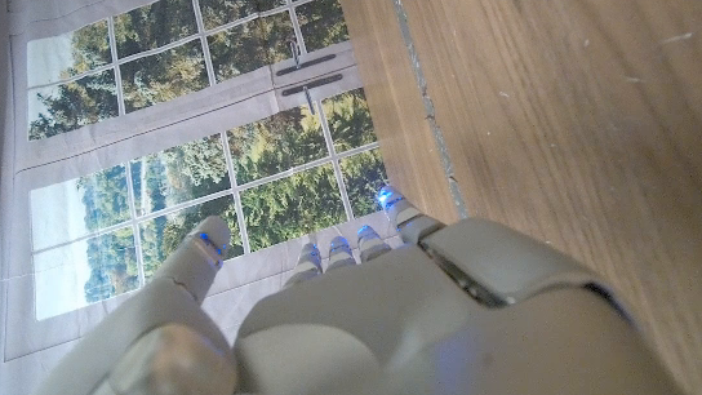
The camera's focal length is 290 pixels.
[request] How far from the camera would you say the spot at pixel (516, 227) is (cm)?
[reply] About 20.1 cm.
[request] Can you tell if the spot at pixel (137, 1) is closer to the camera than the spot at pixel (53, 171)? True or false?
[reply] False.
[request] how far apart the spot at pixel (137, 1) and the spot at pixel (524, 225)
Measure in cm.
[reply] About 82.7 cm.
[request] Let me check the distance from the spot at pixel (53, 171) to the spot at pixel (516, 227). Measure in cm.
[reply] About 76.8 cm.
